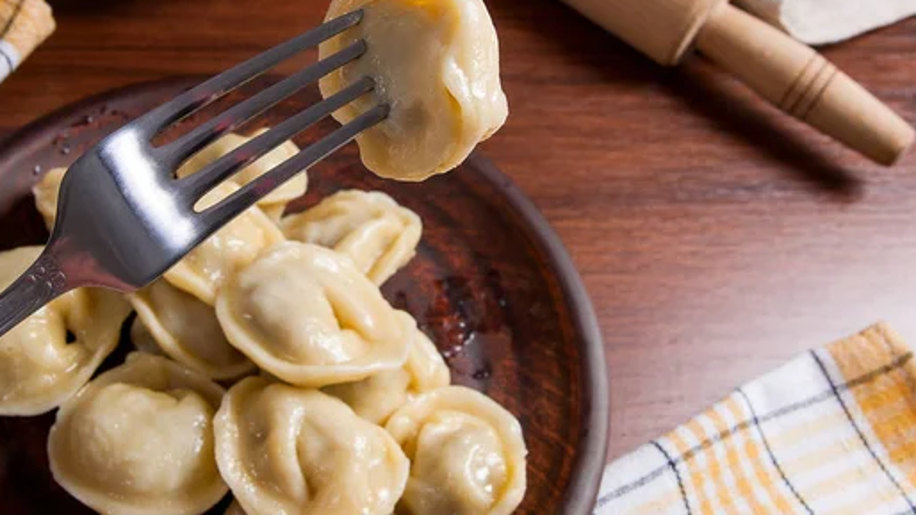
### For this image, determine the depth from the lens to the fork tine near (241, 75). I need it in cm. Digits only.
35.1

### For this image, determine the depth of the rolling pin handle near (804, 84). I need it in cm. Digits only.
48.0

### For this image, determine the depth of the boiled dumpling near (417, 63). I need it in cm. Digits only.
35.6

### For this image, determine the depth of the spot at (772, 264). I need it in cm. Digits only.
46.4

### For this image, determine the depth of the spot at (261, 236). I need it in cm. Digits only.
42.8

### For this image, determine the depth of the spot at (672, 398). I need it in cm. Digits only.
43.4

